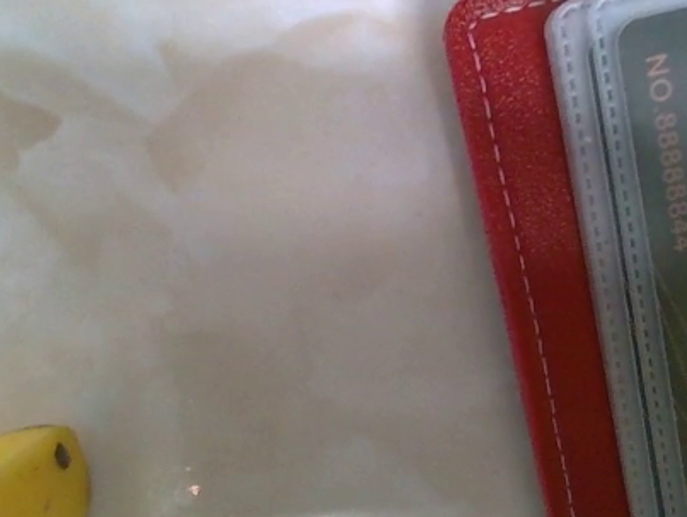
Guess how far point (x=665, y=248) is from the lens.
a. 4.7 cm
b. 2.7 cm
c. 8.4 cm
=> c
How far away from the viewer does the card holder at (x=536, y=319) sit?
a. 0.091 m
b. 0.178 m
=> a
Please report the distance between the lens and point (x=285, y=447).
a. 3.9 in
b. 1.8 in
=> a
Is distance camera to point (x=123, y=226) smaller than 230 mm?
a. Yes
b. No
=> a
